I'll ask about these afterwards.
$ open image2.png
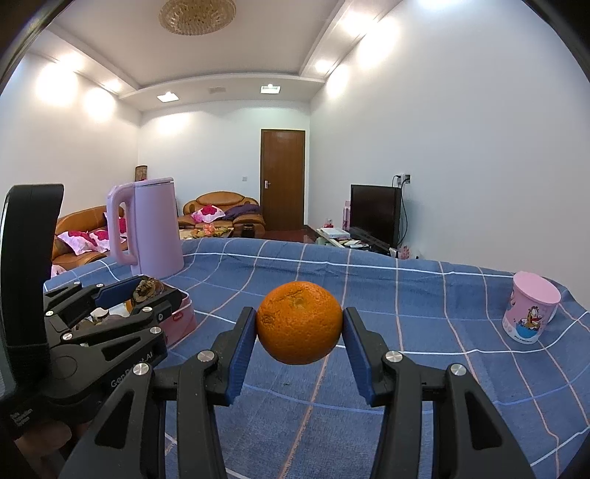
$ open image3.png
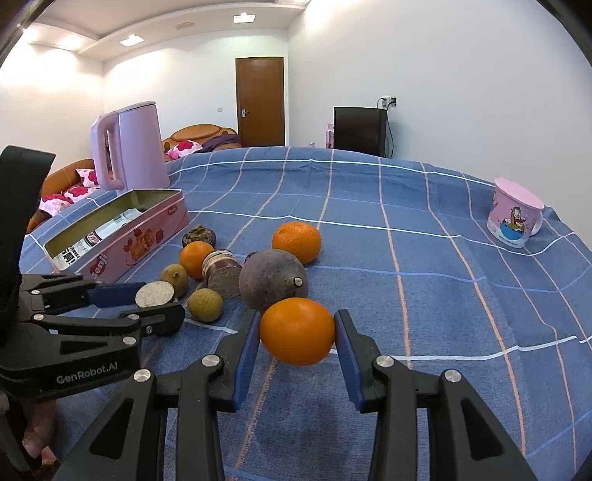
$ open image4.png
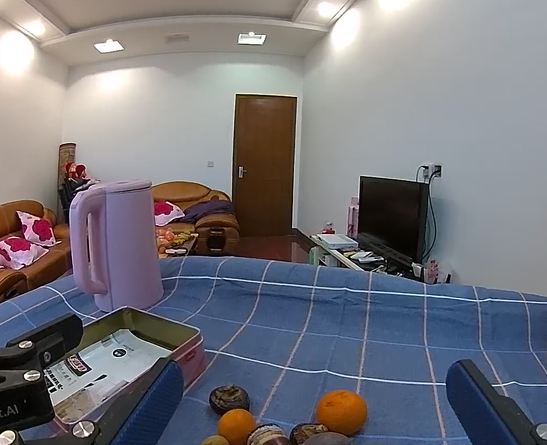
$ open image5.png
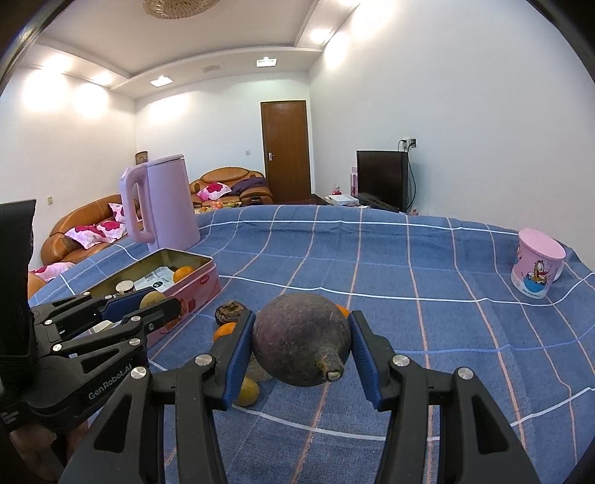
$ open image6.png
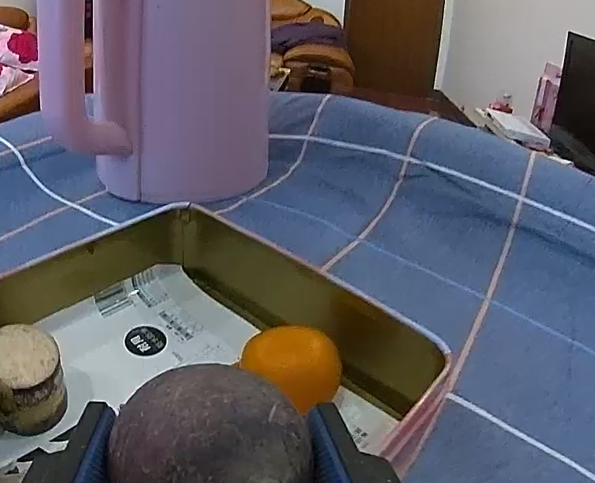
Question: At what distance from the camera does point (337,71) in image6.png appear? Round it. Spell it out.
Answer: three hundred four centimetres

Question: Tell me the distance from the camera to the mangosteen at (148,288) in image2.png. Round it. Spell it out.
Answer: sixteen centimetres

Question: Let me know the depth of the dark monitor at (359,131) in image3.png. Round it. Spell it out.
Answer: one hundred sixty-four centimetres

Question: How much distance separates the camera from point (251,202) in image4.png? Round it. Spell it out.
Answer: four hundred fifty-one centimetres

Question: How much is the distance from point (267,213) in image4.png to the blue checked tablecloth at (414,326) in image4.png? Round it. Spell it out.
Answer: four hundred nineteen centimetres

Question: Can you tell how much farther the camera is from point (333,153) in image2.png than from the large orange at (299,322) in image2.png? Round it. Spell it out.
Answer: two hundred eighty-four centimetres

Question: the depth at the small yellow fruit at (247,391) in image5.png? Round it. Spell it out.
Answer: fifteen centimetres

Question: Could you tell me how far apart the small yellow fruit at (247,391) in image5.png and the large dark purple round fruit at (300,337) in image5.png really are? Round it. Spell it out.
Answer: ten centimetres

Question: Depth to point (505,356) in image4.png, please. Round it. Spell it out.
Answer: thirty-three centimetres

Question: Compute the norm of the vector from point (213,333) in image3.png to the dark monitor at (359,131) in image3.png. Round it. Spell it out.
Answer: one hundred eighty-four centimetres

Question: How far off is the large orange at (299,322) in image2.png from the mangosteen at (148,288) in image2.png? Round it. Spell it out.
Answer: fourteen centimetres

